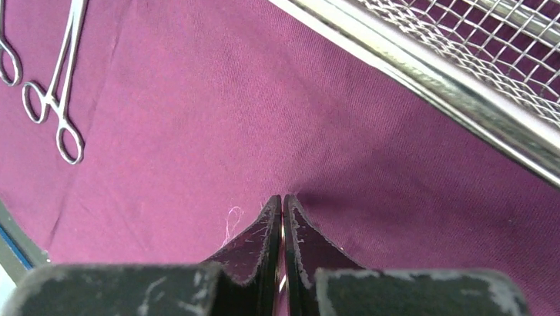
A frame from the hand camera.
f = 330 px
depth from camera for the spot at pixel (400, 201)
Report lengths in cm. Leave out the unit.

13

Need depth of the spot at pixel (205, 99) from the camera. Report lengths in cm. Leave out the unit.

16

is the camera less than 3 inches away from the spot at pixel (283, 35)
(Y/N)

N.

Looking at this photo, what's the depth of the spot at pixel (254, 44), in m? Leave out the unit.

0.14

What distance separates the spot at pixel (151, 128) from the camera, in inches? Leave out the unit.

7

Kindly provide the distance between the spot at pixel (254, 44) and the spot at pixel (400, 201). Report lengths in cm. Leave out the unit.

9

